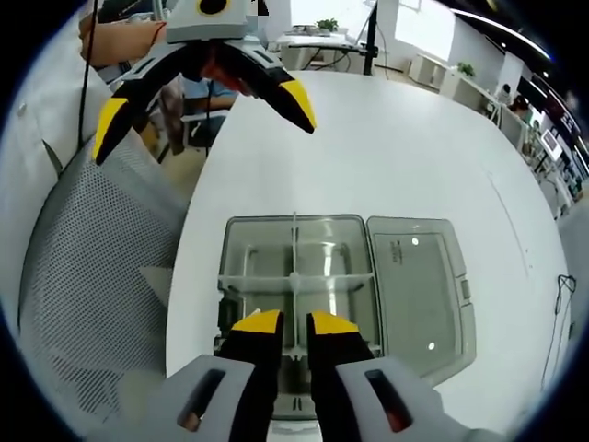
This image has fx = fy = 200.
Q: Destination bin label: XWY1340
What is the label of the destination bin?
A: XWY1340
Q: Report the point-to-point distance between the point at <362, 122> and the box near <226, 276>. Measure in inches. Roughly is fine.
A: 14
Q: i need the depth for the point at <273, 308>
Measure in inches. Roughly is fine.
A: 6
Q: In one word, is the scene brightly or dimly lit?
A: Brightly
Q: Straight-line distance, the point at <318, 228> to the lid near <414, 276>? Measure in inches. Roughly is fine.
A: 4
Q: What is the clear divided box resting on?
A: A white table
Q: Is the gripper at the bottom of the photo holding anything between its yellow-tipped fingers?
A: No, there is nothing visible between its yellow-tipped fingers.
